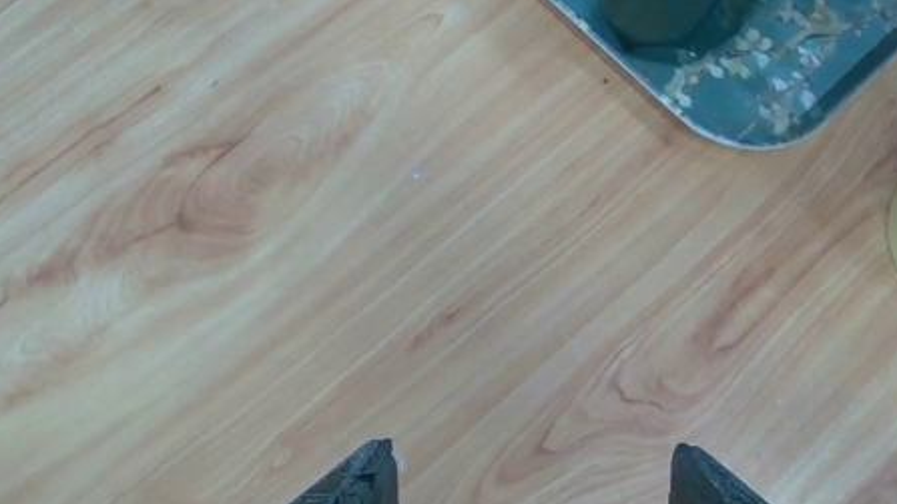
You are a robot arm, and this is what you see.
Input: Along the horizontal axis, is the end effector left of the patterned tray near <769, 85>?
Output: Yes.
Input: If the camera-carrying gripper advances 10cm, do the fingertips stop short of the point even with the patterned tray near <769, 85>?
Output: Yes.
